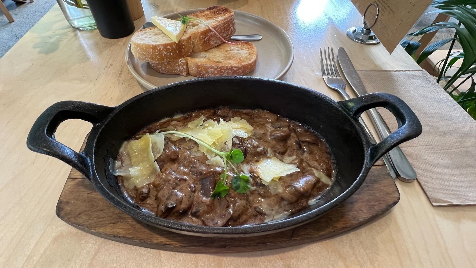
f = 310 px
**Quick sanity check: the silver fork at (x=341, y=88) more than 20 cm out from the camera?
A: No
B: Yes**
B

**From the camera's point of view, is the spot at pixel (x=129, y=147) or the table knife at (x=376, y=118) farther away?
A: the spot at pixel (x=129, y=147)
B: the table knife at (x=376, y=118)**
B

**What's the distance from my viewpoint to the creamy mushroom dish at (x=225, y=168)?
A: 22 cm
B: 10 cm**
A

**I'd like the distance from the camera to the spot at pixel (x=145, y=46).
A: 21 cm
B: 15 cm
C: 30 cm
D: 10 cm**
C

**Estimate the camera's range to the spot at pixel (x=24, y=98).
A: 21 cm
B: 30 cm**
B

